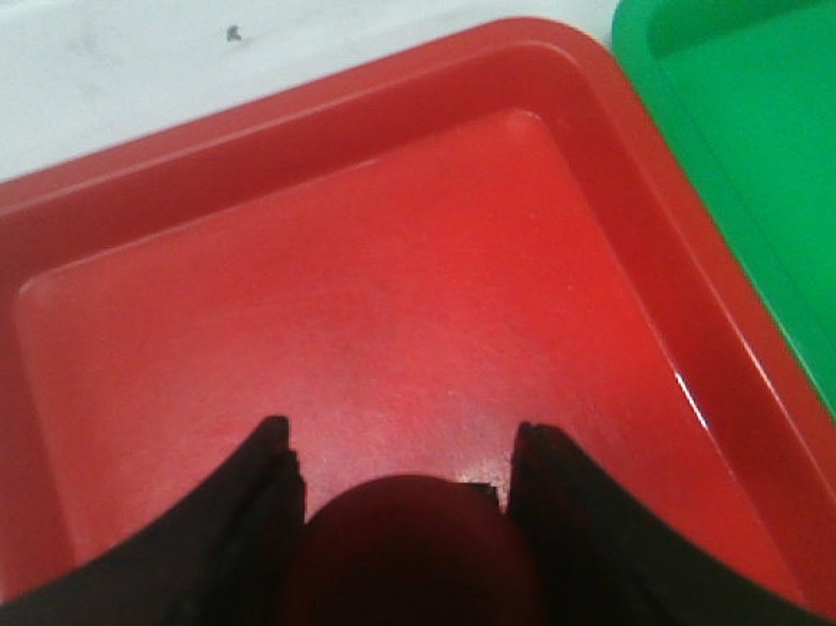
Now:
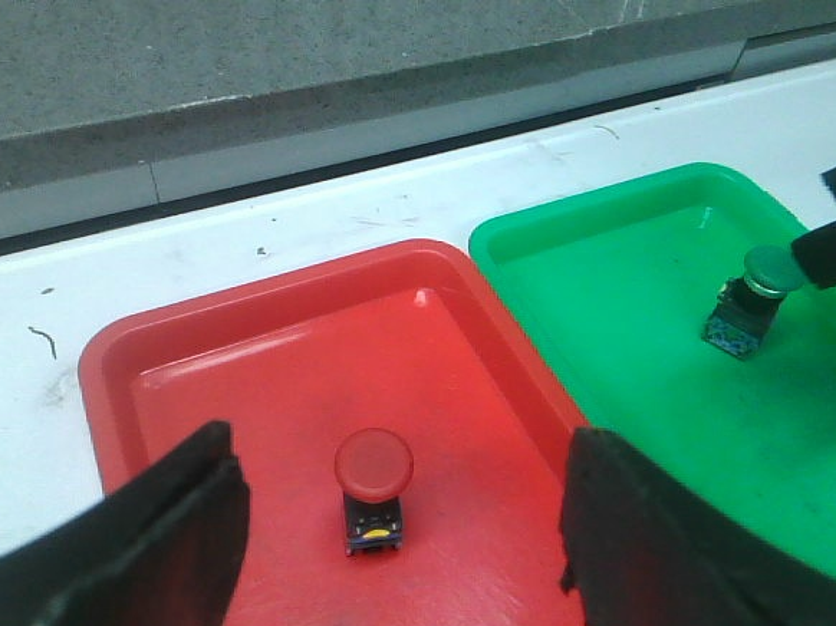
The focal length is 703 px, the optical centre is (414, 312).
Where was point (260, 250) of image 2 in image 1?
[232, 32]
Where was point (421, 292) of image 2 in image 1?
[517, 118]
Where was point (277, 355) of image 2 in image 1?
[264, 244]
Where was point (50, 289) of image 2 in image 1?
out of view
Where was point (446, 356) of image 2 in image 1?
[557, 249]
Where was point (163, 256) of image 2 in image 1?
[65, 43]
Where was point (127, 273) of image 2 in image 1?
[4, 79]
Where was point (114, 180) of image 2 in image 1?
out of view
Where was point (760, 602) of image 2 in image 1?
on the gripper
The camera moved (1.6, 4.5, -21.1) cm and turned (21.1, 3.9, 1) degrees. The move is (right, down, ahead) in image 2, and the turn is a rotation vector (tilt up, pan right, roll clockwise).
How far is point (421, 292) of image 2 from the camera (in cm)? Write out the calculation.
Match in image 1: (517, 118)
Lens distortion: small
With the camera's turn undone = (517, 118) rotated by (-21.1, -3.9, -1) degrees = (465, 381)
Disparity in y = 381 - 292 = 89 px
Pixels from centre = 381 - 312 = 69 px
Depth = (focal length × move down - pixels from centre × move ahead) / disparity = (703 × 4.5 - 69 × (-21.1)) / 89 = (3163.5 - (-1455.9)) / 89 = 4619.4 / 89 = 51.9 cm
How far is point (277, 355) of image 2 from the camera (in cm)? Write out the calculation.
Match in image 1: (264, 244)
Lens distortion: small
With the camera's turn undone = (264, 244) rotated by (-21.1, -3.9, -1) degrees = (208, 512)
Disparity in y = 512 - 355 = 157 px
Pixels from centre = 512 - 312 = 200 px
Depth = (focal length × move down - pixels from centre × move ahead) / disparity = (703 × 4.5 - 200 × (-21.1)) / 157 = (3163.5 - (-4220)) / 157 = 7383.5 / 157 = 47.0 cm
